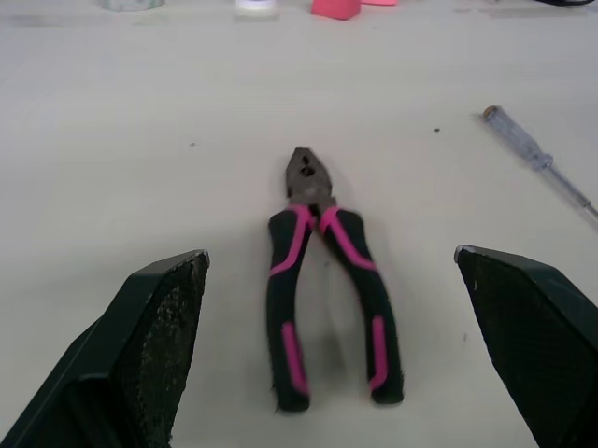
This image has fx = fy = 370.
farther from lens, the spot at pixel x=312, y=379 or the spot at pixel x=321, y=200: the spot at pixel x=321, y=200
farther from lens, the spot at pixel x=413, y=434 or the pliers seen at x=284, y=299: the pliers seen at x=284, y=299
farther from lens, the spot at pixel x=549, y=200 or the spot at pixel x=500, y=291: the spot at pixel x=549, y=200
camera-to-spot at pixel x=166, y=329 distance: 7.4 centimeters
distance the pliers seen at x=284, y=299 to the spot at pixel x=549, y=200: 16.6 centimeters
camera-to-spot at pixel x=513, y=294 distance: 7.8 centimeters
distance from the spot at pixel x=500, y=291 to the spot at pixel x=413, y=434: 6.5 centimeters
